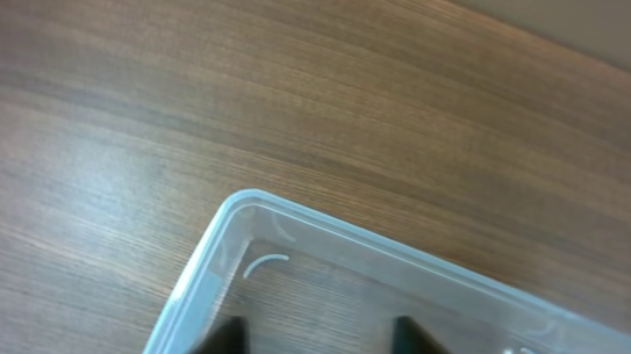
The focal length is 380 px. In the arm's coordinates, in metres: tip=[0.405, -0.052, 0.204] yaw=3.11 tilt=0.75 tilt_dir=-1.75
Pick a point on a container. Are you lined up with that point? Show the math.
Container: pixel (293, 269)
Going straight down, the gripper lands at: (284, 317)
Gap right in the image ≈ 0.005 m
Gap up in the image ≈ 0.037 m
Image right, in the arm's axes = (cos(yaw), sin(yaw)) = (cos(3.11), sin(3.11)) = (-1.000, 0.032)
Image up, in the arm's axes = (-sin(yaw), cos(yaw)) = (-0.032, -1.000)
Move = gap right × image right + gap up × image up = 0.005 × (-1.000, 0.032) + 0.037 × (-0.032, -1.000) = (-0.006, -0.037) m
New position = tip + move = (0.405, -0.052) + (-0.006, -0.037) = (0.399, -0.089) m
Length of the move = √((-0.006)² + (-0.037)²) = 0.037 m
Lined up (within 0.02 m)? 0.037 ≥ 0.02, so no
